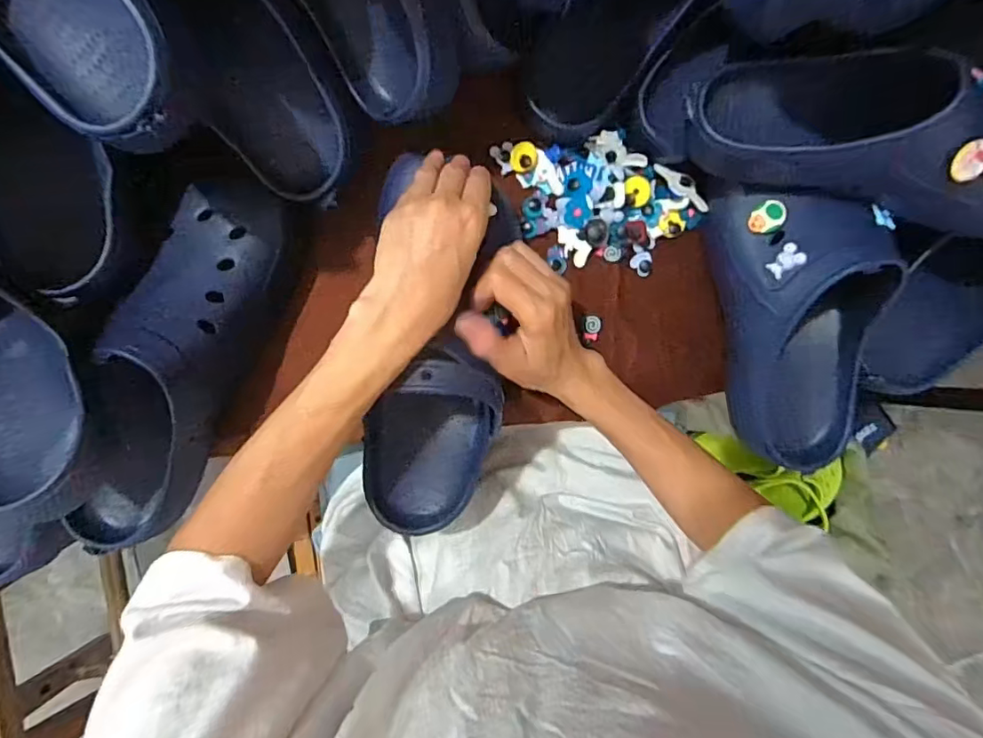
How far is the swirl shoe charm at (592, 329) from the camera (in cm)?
47.9
